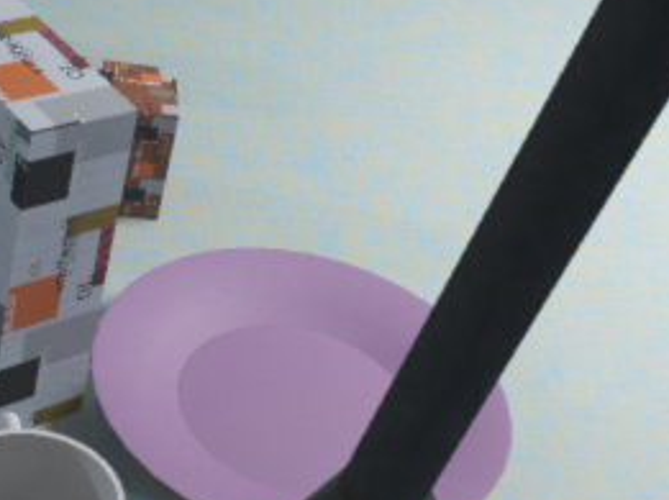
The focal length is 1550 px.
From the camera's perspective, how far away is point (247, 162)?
1.15 metres

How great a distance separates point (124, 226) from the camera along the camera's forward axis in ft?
3.46

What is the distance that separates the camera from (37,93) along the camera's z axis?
770mm

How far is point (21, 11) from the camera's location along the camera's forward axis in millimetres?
831

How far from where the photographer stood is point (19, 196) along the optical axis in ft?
2.51

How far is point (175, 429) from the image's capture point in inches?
35.45

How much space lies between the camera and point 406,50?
1.35 m
